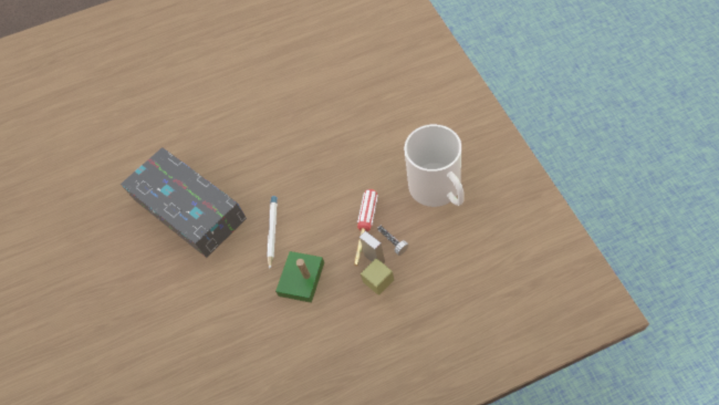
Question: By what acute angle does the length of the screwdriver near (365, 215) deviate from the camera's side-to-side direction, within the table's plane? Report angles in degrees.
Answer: 79

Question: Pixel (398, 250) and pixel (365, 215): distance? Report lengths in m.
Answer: 0.085

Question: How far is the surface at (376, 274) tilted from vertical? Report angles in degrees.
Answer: 89

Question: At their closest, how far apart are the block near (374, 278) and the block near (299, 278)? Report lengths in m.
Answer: 0.070

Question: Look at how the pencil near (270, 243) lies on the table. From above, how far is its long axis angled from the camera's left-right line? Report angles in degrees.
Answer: 90

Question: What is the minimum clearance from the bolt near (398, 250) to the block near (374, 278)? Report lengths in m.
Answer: 0.034

